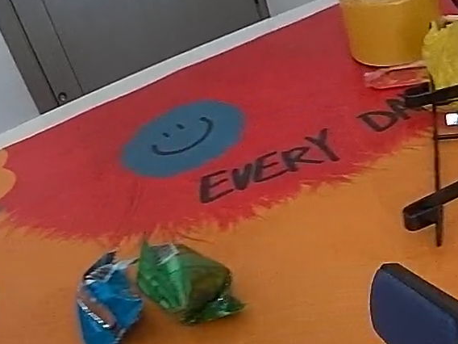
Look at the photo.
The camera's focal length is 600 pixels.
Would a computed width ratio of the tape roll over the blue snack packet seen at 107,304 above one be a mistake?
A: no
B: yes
A
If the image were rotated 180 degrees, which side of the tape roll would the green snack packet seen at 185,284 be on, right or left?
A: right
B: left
A
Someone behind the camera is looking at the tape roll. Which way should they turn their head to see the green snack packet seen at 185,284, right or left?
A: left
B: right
A
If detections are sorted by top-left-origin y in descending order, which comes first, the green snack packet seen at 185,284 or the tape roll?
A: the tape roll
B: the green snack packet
B
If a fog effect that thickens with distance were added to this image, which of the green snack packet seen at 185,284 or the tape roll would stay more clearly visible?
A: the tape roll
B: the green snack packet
B
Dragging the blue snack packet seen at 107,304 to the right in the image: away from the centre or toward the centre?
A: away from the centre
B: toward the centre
B
